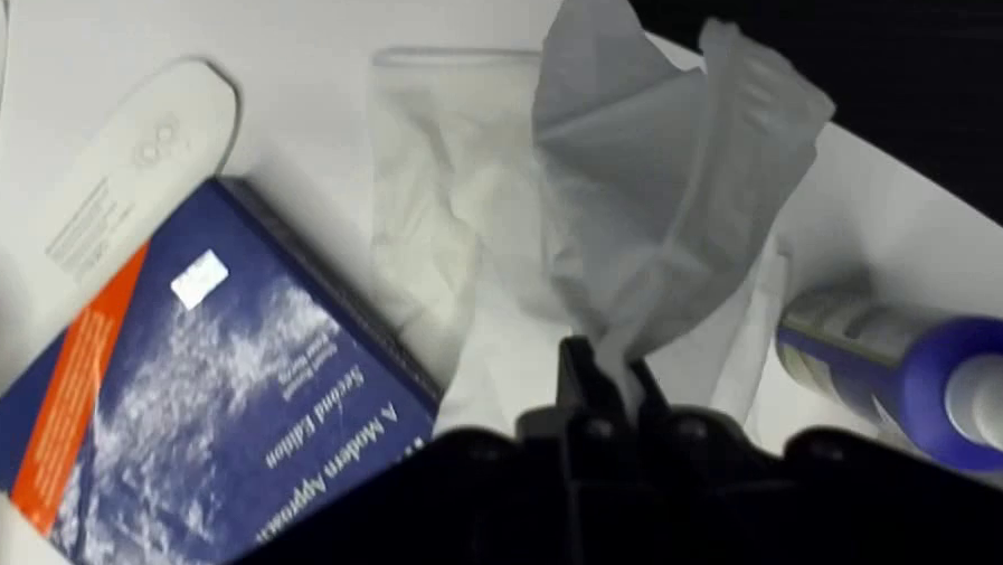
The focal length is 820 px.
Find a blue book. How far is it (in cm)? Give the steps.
Pixel: (223, 395)
Endpoints: (66, 554), (340, 286)
Apparent size = √((340 − 66)² + (554 − 286)²) = 383 px
Physical size ≈ 18.3 cm
Depth = focal length × physical size ÷ apparent size = 820 × 18.3 ÷ 383 = 39.2 cm
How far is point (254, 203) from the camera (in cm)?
40.4
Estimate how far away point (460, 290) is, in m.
0.41
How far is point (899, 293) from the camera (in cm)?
40.4
